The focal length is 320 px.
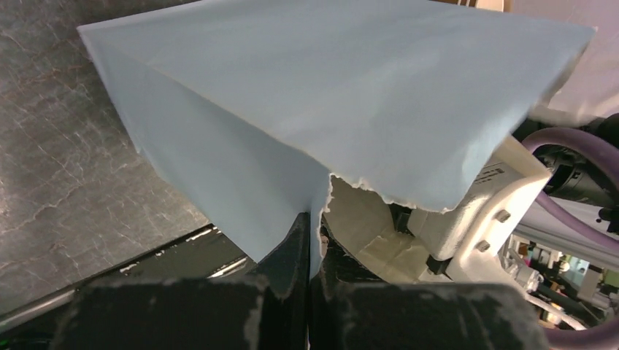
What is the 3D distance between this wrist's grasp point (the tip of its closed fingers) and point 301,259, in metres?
0.061

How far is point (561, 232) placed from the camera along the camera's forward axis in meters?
0.692

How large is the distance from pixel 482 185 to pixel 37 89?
31.2 cm

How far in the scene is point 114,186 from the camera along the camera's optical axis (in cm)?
29.5

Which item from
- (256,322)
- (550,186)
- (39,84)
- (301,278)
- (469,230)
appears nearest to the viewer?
(256,322)

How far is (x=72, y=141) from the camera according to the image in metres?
0.265

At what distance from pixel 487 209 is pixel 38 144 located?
0.320m

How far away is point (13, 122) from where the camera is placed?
0.237 meters

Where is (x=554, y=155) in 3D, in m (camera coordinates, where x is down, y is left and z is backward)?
(-0.012, -0.141, -0.184)

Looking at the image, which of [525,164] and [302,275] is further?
[525,164]

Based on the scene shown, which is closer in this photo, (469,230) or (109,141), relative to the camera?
(469,230)

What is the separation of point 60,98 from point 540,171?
0.329 metres

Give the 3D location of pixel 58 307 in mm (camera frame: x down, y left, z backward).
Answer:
(123, 238, -291)

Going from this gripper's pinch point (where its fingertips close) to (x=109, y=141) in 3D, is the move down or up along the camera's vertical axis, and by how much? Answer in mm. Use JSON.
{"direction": "up", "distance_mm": 50}

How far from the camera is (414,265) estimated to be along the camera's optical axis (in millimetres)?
167

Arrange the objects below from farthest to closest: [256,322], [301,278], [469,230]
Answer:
[469,230], [301,278], [256,322]

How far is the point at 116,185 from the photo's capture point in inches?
11.65

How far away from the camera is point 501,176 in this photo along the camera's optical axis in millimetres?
133

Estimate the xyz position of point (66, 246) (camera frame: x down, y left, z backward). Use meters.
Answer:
(0.064, 0.224, -0.283)

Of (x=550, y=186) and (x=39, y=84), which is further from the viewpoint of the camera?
(x=39, y=84)

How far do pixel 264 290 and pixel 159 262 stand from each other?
0.357m

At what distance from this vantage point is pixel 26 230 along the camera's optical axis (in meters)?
0.261

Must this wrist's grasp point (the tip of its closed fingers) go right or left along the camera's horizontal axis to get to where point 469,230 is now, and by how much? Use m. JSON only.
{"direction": "right", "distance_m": 0.068}

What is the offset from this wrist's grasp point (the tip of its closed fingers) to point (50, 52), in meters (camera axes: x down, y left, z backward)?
(-0.113, 0.201, -0.091)

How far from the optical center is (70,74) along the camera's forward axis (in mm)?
251

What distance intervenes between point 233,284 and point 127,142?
31.1cm
